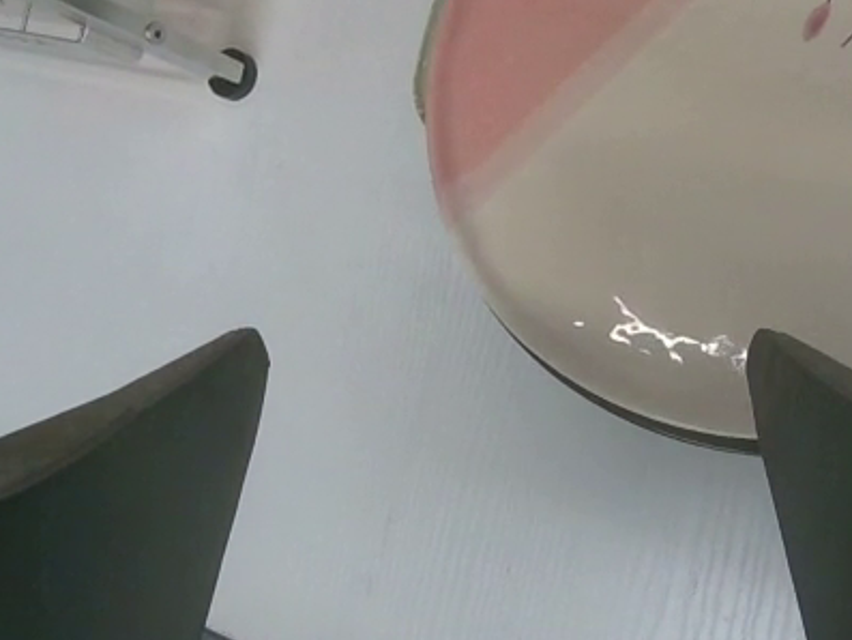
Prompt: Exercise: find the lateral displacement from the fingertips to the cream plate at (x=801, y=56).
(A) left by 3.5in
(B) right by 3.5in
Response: B

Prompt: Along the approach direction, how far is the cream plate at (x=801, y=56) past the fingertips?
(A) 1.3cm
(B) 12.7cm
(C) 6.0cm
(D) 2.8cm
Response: B

